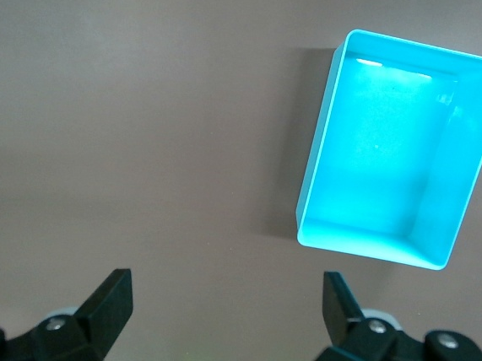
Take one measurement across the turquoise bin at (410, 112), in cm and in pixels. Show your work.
Real size ≈ 32.4 cm
Edges: (376, 257), (427, 45)
Size in the image = √((427 − 376)² + (257 − 45)²) = 218 px
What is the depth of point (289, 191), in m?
0.586
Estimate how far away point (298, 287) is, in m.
0.621
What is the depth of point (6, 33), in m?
0.530
